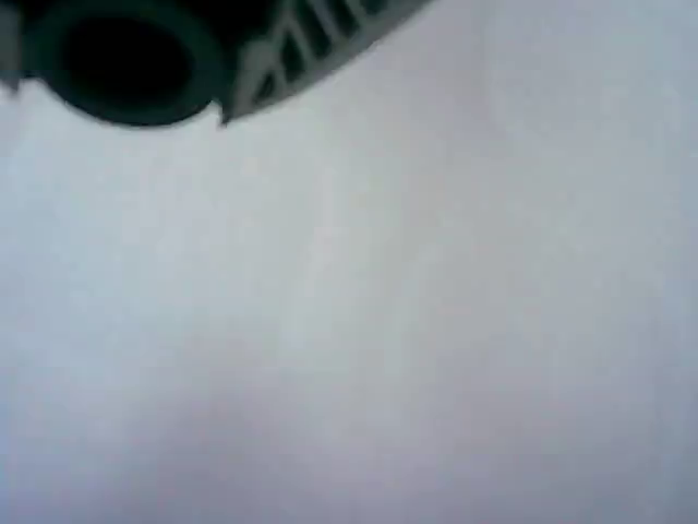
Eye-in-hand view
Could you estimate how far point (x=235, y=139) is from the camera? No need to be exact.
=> About 0.19 m.
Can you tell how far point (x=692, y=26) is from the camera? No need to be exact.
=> 0.17 m from the camera.
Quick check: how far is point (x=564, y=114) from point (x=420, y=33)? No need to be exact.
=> They're about 0.06 m apart.
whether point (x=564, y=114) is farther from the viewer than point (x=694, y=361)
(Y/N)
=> N.
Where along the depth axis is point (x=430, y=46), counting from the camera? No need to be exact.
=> I'd say 0.17 m.
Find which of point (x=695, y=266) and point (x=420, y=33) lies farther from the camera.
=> Farther: point (x=695, y=266)
